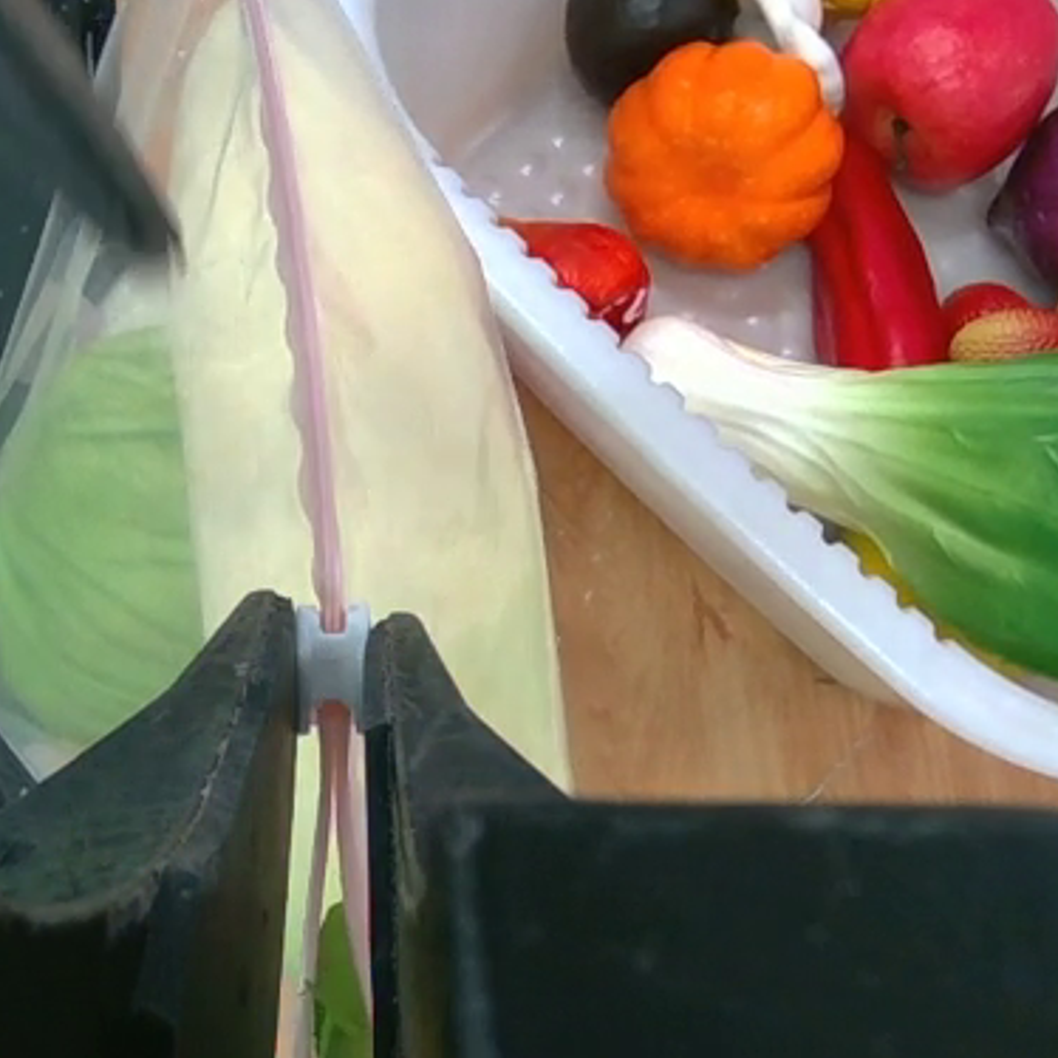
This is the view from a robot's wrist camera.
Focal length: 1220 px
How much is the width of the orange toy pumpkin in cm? Approximately 7.7 cm.
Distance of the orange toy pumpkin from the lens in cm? It's about 40.7 cm away.
